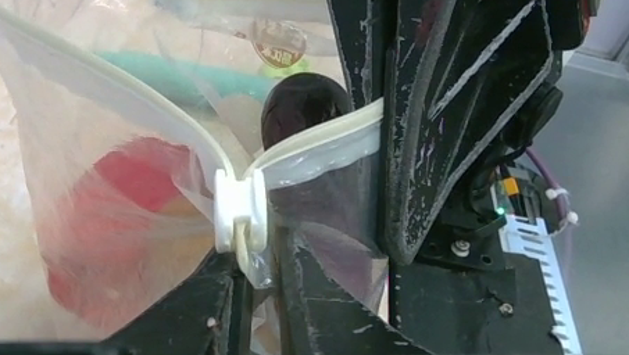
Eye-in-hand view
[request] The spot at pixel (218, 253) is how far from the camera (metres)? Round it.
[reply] Close to 0.12 m.
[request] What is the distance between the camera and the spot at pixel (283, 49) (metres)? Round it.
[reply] I'd estimate 0.24 m.
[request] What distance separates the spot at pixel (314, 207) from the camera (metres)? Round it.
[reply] Close to 0.15 m.
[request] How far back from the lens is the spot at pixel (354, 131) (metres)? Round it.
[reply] The camera is 0.15 m from the spot at pixel (354, 131).
